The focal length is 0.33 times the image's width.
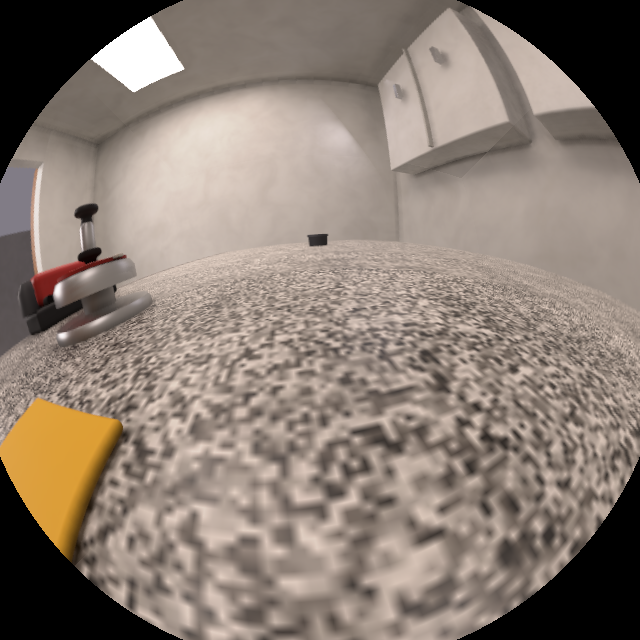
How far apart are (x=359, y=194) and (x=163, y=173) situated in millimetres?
2183

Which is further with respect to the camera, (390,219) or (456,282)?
(390,219)

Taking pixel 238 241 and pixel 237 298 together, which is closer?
pixel 237 298

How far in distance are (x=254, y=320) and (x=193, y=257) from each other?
2297 mm

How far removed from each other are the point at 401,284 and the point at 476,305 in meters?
0.06

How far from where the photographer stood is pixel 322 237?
727mm

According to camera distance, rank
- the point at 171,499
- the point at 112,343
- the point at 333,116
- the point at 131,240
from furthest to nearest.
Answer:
the point at 131,240 > the point at 333,116 > the point at 112,343 > the point at 171,499

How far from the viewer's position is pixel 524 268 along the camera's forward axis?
282mm

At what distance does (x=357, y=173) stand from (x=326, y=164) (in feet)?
1.11

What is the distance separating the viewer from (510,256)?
2.730 feet

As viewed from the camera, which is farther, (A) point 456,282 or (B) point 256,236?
(B) point 256,236

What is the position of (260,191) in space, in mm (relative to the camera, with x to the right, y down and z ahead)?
(-587, -1268, 1745)

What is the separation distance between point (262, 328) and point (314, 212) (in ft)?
6.97

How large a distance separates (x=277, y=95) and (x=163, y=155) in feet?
4.62

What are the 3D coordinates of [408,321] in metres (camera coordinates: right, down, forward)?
(0.036, 0.001, 0.081)

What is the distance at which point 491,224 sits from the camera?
914mm

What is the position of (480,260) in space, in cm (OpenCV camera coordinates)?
(32.8, -12.2, 32.9)

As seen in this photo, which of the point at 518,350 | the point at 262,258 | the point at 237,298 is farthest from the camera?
the point at 262,258

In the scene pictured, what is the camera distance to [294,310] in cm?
10.1

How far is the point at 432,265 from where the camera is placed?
22.8 cm

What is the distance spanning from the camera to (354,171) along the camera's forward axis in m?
1.79

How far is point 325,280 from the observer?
0.526 ft

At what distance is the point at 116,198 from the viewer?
1.35 m
